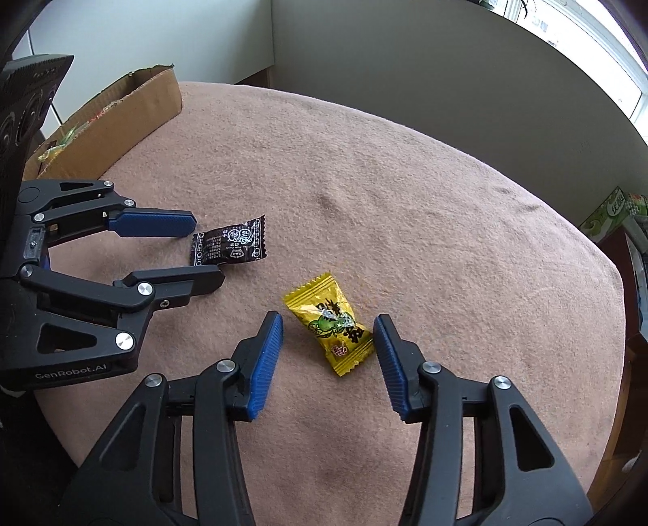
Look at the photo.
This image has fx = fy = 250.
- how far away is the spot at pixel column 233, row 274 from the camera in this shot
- 13.8cm.
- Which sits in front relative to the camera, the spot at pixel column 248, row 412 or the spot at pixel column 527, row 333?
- The spot at pixel column 248, row 412.
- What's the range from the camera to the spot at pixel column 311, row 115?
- 21.9cm.
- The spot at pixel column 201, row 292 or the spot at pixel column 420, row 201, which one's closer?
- The spot at pixel column 201, row 292.
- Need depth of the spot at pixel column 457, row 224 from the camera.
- 16.0cm.
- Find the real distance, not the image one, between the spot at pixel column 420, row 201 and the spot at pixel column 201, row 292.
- 15.5cm.
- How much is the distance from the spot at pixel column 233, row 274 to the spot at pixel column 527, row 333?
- 19.4cm.
